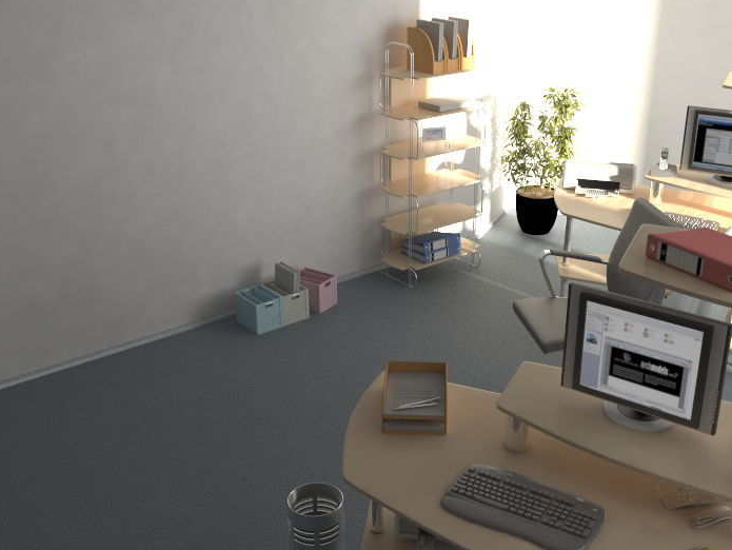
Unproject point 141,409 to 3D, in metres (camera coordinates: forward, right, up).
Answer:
(4.80, -1.14, -0.68)

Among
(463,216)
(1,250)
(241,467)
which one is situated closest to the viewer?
(241,467)

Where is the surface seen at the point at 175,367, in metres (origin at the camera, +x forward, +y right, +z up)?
(5.20, -1.05, -0.51)

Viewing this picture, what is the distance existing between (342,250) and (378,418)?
2.98 m

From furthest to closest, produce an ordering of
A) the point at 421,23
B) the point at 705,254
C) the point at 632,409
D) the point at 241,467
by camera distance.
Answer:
the point at 421,23 > the point at 241,467 > the point at 632,409 > the point at 705,254

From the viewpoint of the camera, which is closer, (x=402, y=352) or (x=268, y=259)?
(x=402, y=352)

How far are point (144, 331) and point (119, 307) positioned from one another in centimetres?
23

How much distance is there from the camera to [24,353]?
16.6 feet

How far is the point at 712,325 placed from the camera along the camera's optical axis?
8.88 feet

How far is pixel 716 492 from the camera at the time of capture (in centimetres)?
263

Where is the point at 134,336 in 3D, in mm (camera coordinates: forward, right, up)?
(5441, -1331, -355)

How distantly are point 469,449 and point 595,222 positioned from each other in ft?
7.88

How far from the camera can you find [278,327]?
5.63 metres

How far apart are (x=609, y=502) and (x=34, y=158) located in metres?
3.34

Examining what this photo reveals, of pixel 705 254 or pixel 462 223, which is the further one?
pixel 462 223

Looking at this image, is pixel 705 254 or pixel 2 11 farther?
pixel 2 11

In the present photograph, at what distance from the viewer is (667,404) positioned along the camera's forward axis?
2.87m

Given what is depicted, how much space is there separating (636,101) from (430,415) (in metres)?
4.48

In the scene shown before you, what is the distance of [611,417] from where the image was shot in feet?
9.79

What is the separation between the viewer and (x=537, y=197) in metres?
6.91

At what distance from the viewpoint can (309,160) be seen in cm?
582

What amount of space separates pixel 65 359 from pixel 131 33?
180cm

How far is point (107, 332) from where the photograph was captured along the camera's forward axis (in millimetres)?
5328
